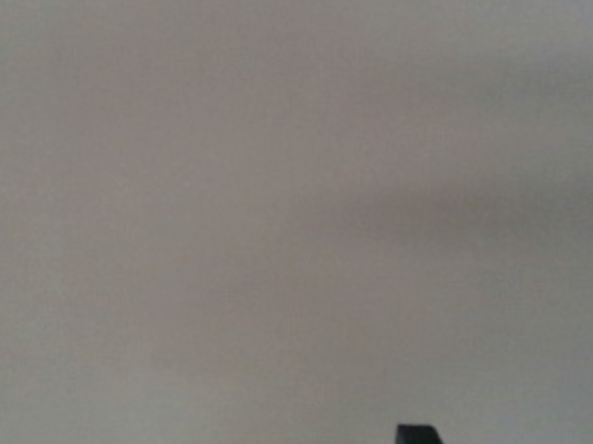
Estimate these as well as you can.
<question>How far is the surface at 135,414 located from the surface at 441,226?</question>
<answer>28.2cm.</answer>
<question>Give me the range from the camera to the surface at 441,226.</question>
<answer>58.6cm.</answer>
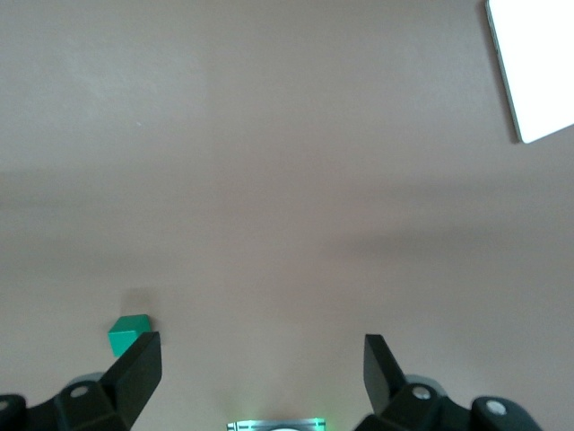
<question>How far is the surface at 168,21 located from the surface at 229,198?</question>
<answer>26.9cm.</answer>
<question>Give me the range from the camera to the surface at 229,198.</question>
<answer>56.1cm.</answer>
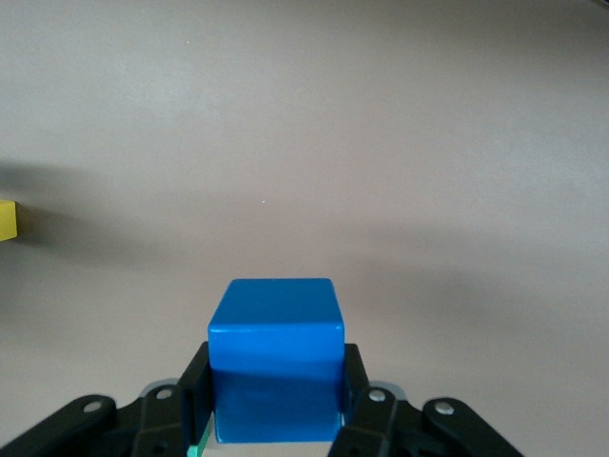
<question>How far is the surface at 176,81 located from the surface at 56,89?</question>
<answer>15.4cm.</answer>
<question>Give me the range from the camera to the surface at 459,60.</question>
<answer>43.8cm.</answer>
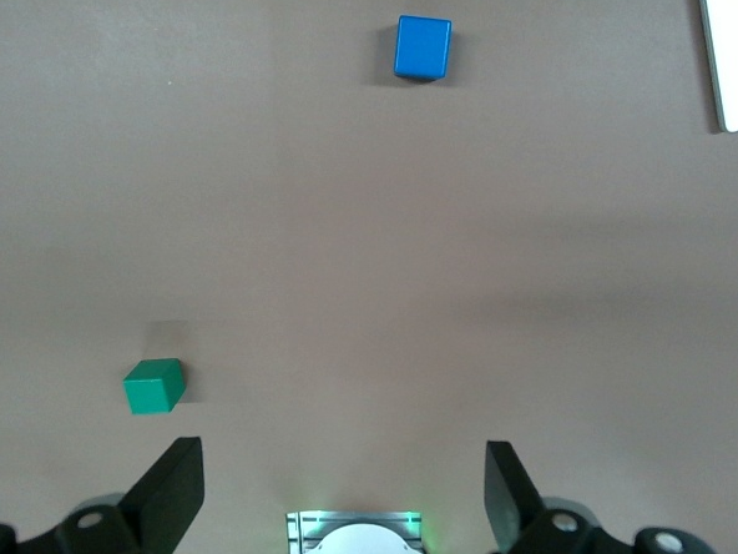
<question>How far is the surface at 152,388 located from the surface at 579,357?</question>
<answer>52.8cm.</answer>
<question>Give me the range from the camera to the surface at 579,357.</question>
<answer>61.0cm.</answer>
